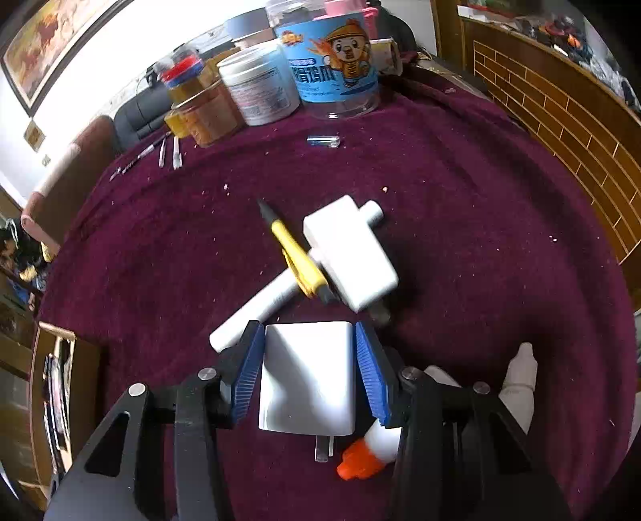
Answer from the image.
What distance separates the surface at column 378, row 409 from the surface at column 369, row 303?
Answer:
about 50mm
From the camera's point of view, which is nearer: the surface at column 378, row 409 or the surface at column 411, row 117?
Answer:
the surface at column 378, row 409
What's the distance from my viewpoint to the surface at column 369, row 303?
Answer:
about 109mm
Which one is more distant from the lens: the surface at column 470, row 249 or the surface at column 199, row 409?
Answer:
the surface at column 470, row 249
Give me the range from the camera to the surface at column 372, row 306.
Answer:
about 133mm
